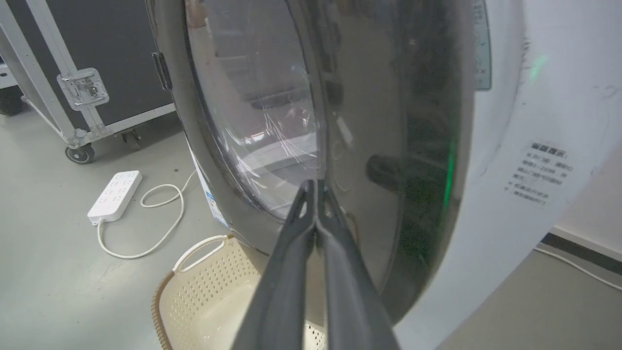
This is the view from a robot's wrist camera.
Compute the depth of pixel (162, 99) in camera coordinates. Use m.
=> 1.048m
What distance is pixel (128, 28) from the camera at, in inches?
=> 33.1in
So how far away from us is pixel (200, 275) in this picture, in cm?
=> 49.8cm
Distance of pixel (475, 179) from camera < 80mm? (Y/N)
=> N
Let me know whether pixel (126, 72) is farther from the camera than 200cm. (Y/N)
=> N
